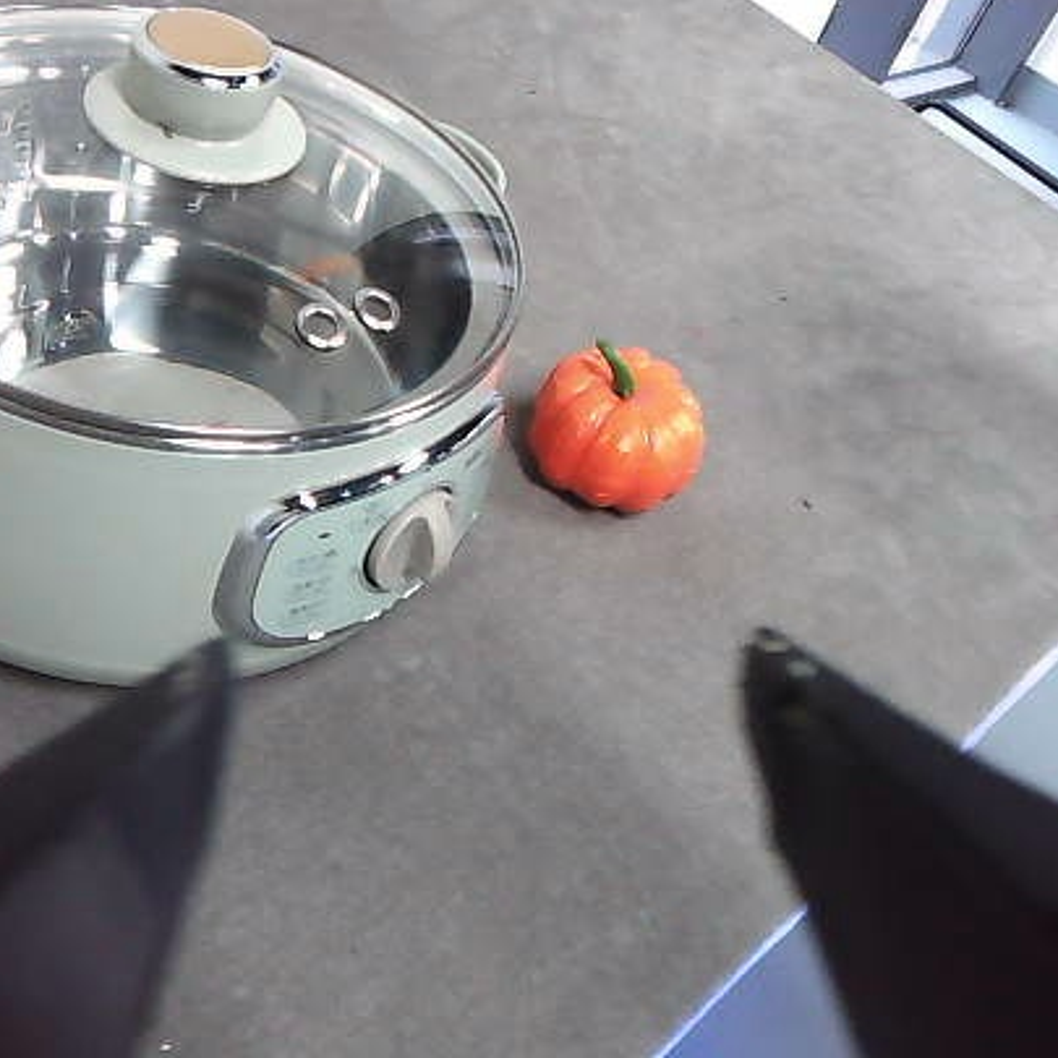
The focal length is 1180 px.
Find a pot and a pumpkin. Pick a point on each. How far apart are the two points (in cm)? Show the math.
Pot: at (144, 299), depth ≈ 51.0 cm
Pumpkin: at (615, 424), depth ≈ 52.5 cm
Gap across the image ≈ 21.1 cm
Depth gap = 52.5 - 51.0 = 1.5 cm
Total distance = √(gap across the image² + depth gap²) = √(21.1² + 1.5²) = 21.2 cm
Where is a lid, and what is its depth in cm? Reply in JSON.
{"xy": [139, 223], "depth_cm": 48.4}
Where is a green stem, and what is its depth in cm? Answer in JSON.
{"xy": [620, 367], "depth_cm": 53.7}
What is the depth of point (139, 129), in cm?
36.8
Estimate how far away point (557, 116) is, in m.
0.83
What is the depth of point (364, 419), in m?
0.35
